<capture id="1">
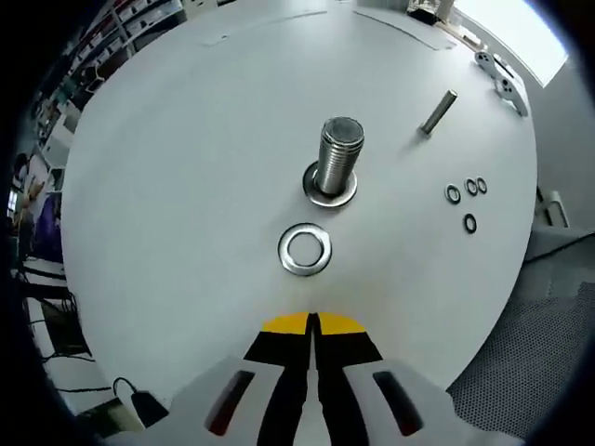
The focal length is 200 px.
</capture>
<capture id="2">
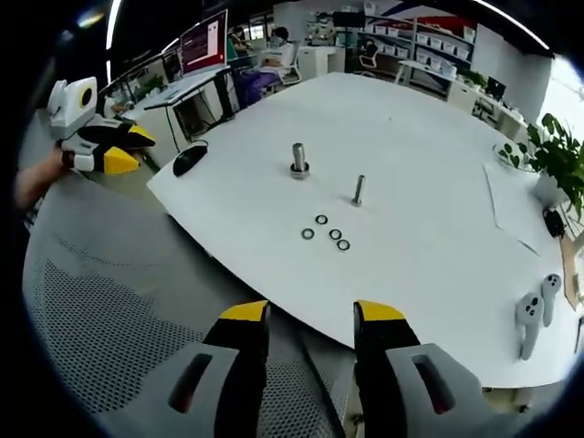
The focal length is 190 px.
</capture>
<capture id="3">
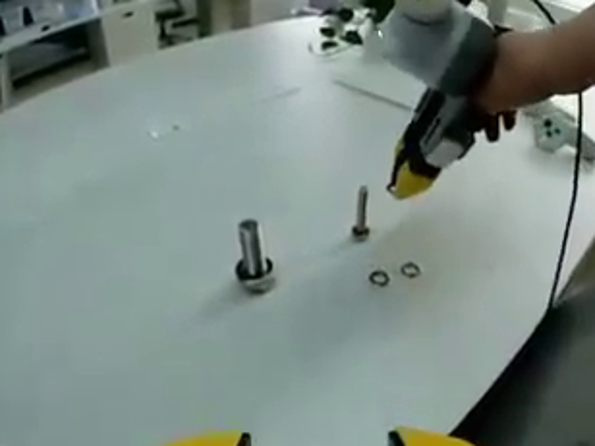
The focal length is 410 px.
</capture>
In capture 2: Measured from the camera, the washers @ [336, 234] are 0.282 metres away.
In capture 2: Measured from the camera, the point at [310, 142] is 0.428 metres away.
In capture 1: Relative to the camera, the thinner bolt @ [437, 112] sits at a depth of 0.125 metres.
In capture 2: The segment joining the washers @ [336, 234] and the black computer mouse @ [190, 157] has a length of 0.413 metres.
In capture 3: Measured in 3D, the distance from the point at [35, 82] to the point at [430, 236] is 4.916 metres.
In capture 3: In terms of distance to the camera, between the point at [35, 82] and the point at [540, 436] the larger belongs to the point at [35, 82].
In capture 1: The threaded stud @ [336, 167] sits 0.095 metres from the camera.
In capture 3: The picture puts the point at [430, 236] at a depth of 0.421 metres.
